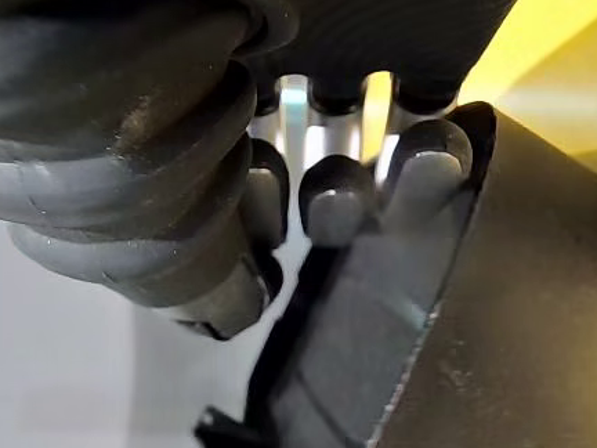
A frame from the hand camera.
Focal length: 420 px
Check which of the surface at <561, 325> and the surface at <554, 169> is farther from the camera.
=> surface at <554, 169>
Length of the straight line joining the surface at <561, 325> and the surface at <554, 169>? Give it in metres. Digits only.
=> 0.064
If I'm looking through this camera, how far away is the surface at <401, 172>? Give it in metres. Digits only.
=> 0.101
Need the farther of the surface at <484, 433> and the surface at <413, 130> from the camera.
=> surface at <413, 130>
How much distance separates the camera from the surface at <499, 24>? Give it in metres. Digits only.
=> 0.083
i need the depth for the surface at <281, 226>
Give it in metres. Digits only.
=> 0.110
